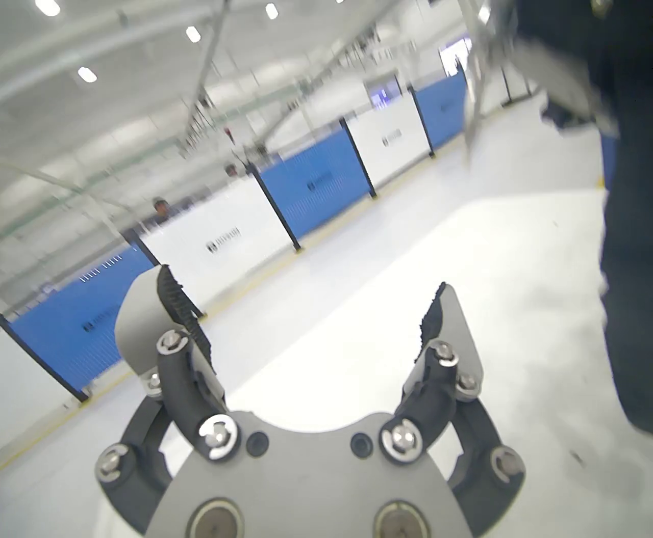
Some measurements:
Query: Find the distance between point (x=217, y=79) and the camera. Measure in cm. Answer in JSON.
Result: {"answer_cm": 474.9}
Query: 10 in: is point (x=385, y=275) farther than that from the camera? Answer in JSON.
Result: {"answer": true}
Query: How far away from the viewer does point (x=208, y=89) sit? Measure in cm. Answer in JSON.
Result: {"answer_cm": 474.9}
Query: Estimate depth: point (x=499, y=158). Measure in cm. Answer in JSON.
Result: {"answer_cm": 264.7}
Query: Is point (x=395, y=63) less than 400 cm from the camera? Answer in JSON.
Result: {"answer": false}
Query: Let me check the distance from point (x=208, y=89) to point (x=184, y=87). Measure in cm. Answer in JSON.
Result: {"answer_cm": 47.0}
